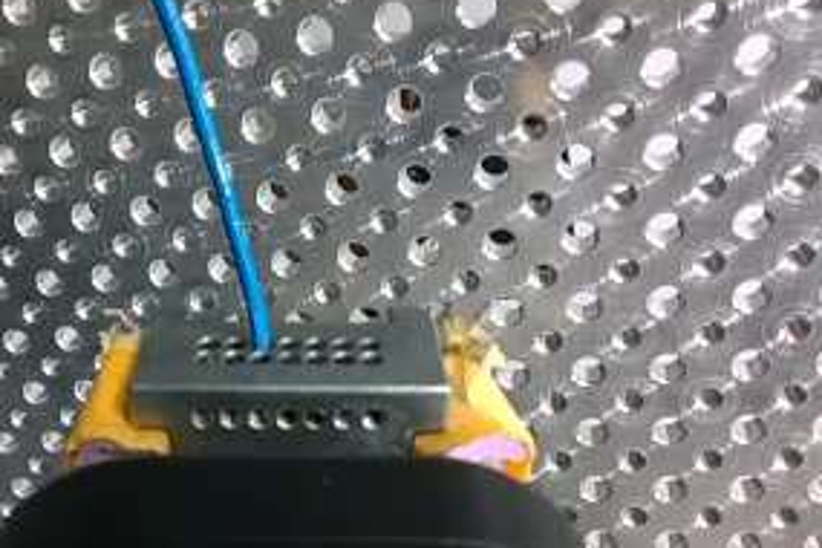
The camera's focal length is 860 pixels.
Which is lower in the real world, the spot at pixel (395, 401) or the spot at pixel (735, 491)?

The spot at pixel (735, 491).

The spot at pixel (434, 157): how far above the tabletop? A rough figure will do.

0 mm.

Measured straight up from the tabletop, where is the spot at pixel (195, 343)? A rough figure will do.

119 mm.

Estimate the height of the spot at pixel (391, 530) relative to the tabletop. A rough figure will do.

161 mm.

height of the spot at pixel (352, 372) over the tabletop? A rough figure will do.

122 mm.

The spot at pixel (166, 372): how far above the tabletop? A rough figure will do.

127 mm.

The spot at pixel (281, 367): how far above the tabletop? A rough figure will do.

123 mm.

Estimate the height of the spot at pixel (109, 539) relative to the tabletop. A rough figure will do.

168 mm.

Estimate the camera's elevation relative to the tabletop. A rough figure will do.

222 mm.

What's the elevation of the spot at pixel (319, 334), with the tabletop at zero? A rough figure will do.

113 mm.

